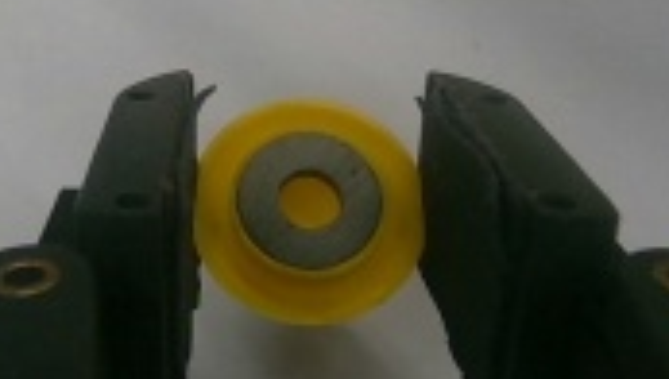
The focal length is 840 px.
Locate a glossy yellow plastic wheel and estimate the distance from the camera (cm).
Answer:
(311, 214), 9.0 cm

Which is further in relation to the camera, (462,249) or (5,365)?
(462,249)

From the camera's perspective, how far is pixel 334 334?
13.0cm

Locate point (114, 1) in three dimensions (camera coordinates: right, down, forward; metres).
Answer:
(-0.041, -0.035, 0.152)

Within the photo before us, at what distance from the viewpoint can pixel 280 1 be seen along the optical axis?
0.508ft

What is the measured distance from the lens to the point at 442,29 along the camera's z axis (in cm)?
15.4

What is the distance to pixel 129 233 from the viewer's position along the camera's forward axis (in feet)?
0.23

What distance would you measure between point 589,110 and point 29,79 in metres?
0.10

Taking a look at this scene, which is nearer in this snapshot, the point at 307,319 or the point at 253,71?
the point at 307,319

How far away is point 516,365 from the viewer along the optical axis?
0.257 ft

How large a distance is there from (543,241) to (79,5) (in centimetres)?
10.8

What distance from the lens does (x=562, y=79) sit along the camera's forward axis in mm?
151

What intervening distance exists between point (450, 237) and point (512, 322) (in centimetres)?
1.3

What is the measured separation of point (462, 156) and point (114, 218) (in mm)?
35

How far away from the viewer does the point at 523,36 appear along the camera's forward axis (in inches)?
6.09

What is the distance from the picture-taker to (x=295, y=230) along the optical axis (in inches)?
3.47

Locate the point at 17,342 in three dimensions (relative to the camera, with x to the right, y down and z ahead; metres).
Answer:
(-0.023, 0.011, 0.060)

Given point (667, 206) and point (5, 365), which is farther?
point (667, 206)
